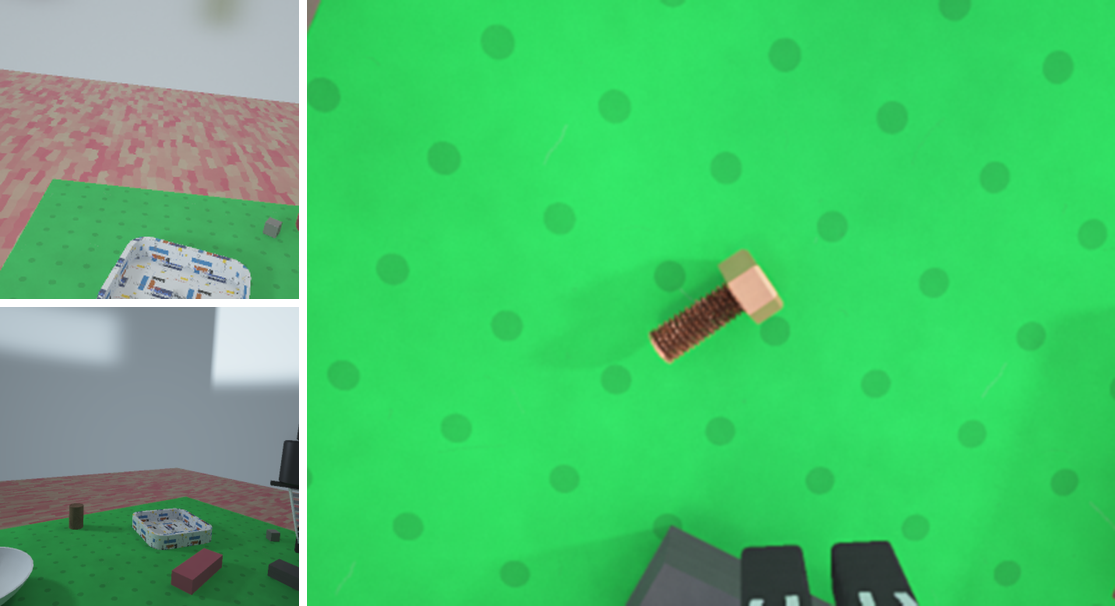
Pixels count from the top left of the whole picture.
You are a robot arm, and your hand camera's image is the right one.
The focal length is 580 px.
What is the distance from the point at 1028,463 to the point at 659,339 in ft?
0.430

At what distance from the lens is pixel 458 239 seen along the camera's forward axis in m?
0.183

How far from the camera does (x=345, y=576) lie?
0.200 m

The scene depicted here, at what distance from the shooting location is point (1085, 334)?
181 millimetres

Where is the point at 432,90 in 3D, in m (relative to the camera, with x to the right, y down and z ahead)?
(-0.081, -0.062, 0.176)

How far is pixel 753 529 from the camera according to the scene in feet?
0.636

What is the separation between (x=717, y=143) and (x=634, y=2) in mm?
46

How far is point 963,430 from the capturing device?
18.7 centimetres

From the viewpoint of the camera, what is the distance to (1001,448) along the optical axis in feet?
0.616

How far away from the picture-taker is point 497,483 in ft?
0.636

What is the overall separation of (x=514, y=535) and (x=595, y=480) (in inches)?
1.30

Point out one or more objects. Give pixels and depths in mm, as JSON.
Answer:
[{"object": "bolt", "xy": [718, 307], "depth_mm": 170}]

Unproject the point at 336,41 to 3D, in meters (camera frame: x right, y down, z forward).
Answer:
(-0.107, -0.075, 0.175)

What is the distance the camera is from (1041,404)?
0.185m
